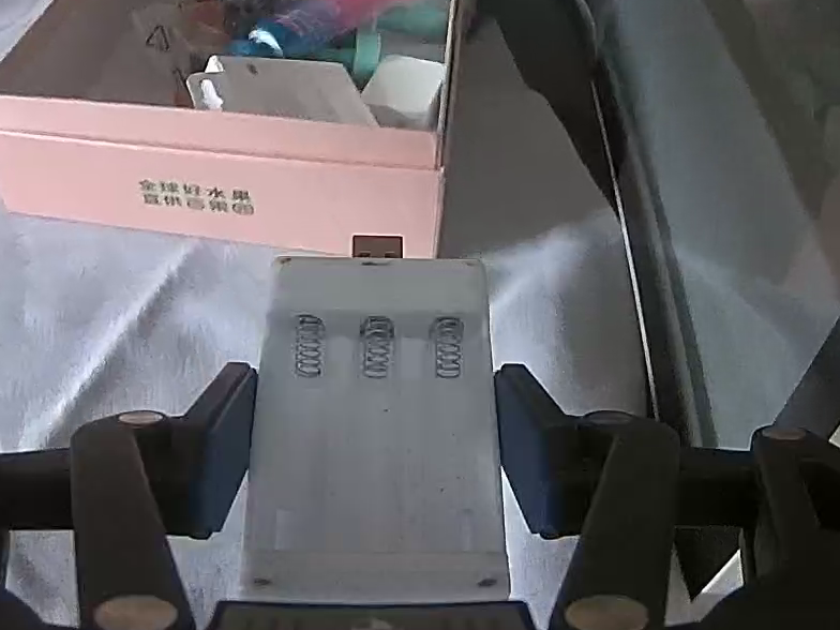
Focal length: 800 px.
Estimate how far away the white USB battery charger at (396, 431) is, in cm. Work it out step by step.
True size ≈ 3.7 cm
Opposite edges: (254, 429), (496, 434)
Apparent size = √((496 - 254)² + (434 - 429)²) = 242 px
Distance = focal length × true size / apparent size = 800 × 3.7 / 242 = 12.2 cm
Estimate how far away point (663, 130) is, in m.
0.30
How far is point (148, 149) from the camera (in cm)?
29.9
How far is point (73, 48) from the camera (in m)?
0.38
